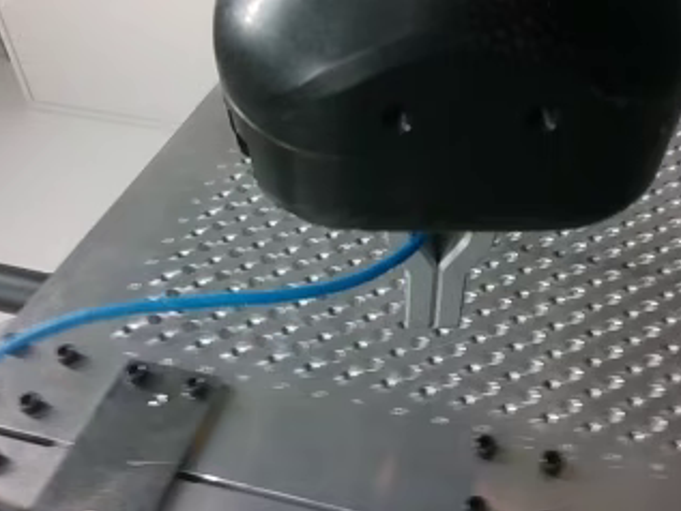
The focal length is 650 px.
[request] camera to point (314,260) distance pls
[reply] around 39.2 centimetres
[request] camera to point (583,303) distance pls
[reply] around 36.2 centimetres
[request] camera to point (59,351) distance pls
[reply] around 33.8 centimetres
[request] camera to point (628,458) distance pls
[reply] around 29.2 centimetres
